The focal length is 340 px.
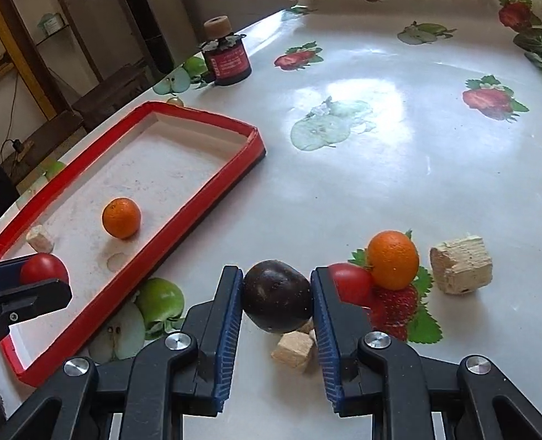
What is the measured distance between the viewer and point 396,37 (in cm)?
41.8

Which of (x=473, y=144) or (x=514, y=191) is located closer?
(x=514, y=191)

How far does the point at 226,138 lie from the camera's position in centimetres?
34.0

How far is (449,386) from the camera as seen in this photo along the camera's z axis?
0.218 feet

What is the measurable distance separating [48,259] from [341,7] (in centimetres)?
59.5

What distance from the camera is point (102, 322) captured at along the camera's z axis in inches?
9.07

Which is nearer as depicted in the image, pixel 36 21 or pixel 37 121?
pixel 36 21

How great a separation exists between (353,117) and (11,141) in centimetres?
196.3

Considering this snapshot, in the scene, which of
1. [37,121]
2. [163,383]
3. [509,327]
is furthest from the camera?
[37,121]

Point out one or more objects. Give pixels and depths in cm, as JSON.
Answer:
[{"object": "dark plum", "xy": [278, 295], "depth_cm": 11.1}, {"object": "corn chunk", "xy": [462, 256], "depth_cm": 16.9}]

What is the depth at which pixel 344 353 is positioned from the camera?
0.08 meters

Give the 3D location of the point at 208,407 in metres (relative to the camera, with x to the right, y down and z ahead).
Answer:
(-0.014, 0.043, 0.068)

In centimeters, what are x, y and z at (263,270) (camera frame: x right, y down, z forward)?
(-0.3, 1.7, 11.6)

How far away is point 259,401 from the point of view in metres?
0.18

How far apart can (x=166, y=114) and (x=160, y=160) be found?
0.259 ft

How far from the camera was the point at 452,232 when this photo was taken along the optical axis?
21.3 cm

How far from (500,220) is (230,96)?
0.34 m

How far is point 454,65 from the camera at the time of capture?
1.116ft
